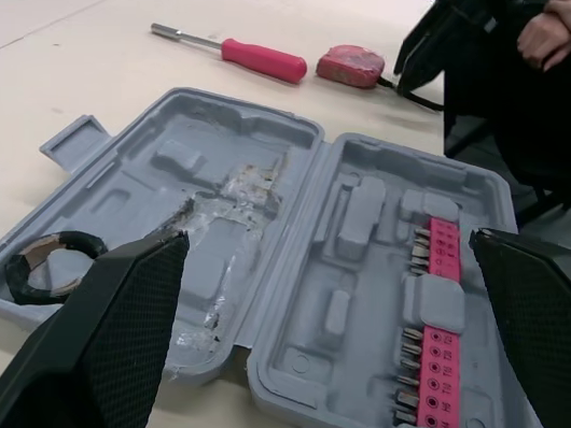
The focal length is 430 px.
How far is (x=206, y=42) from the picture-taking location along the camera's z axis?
1.386 ft

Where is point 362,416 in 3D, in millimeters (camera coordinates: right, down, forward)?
(31, 81, 168)

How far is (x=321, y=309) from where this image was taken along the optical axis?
0.201 m

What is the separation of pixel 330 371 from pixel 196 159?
14.8cm

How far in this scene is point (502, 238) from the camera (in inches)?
3.53

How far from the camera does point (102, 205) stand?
0.235 meters

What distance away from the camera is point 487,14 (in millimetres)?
331

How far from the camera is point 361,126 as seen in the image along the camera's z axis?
0.351 metres

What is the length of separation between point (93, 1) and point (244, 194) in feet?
1.225

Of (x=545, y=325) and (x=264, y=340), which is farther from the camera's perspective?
(x=264, y=340)

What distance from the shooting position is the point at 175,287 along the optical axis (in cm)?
9.4

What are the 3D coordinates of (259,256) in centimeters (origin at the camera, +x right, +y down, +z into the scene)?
(-1.5, 2.3, 22.4)

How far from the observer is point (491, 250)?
0.093m

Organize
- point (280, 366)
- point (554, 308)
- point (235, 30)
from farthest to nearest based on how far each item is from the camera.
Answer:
point (235, 30)
point (280, 366)
point (554, 308)

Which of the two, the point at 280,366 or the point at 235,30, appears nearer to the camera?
the point at 280,366

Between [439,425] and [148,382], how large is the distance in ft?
0.416

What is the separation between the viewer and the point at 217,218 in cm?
24.2

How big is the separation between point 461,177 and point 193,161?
0.178 metres

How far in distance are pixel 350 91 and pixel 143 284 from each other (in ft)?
1.166

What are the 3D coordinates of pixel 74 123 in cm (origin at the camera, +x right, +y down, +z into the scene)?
(-12.1, -5.2, 24.3)

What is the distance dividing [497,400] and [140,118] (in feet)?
0.832

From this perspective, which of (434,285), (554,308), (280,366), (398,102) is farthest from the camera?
(398,102)

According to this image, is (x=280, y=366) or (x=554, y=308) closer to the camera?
(x=554, y=308)
